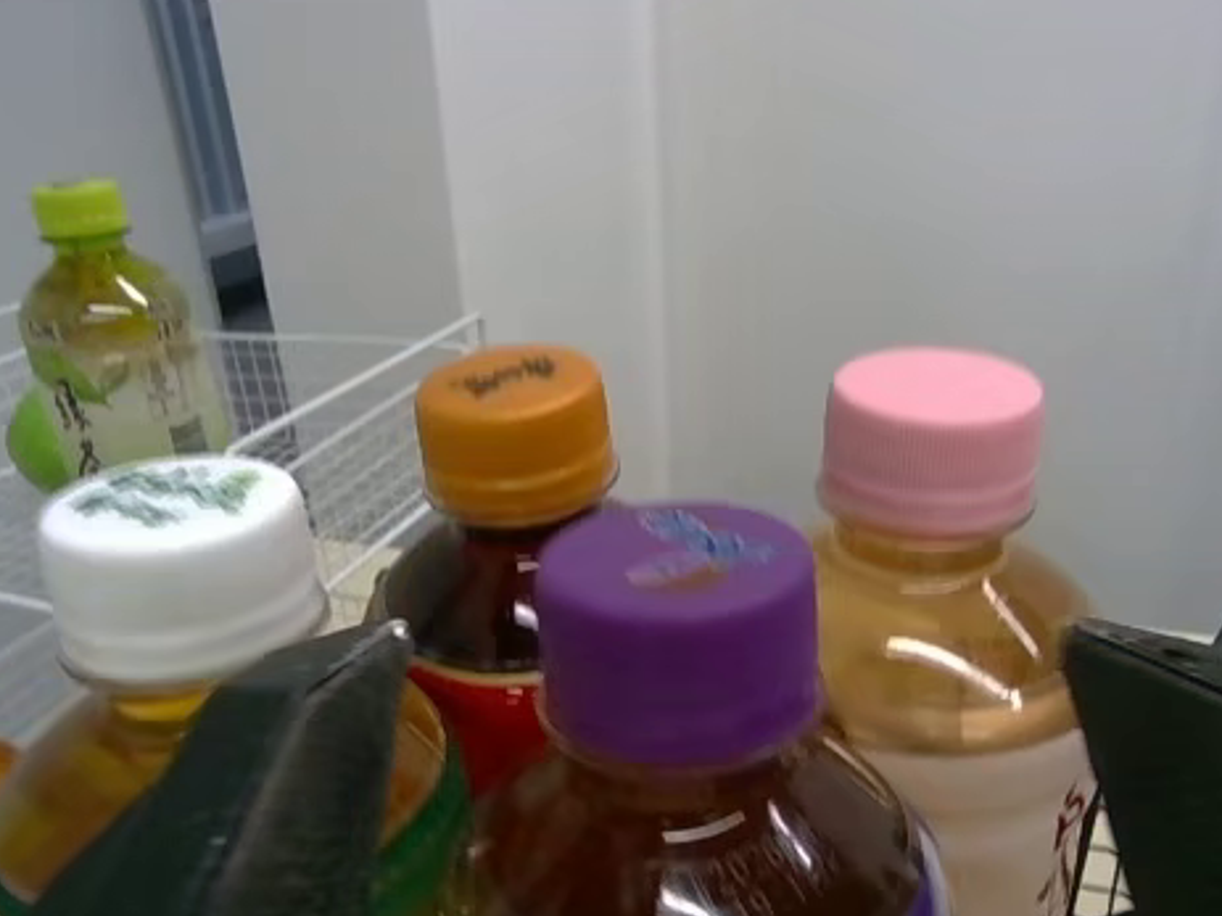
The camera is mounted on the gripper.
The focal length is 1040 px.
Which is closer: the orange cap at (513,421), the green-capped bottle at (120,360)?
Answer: The orange cap sits closer.
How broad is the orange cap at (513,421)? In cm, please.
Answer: About 3.0 centimetres across.
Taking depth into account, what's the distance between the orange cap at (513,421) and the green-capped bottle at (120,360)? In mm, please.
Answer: ~291 millimetres
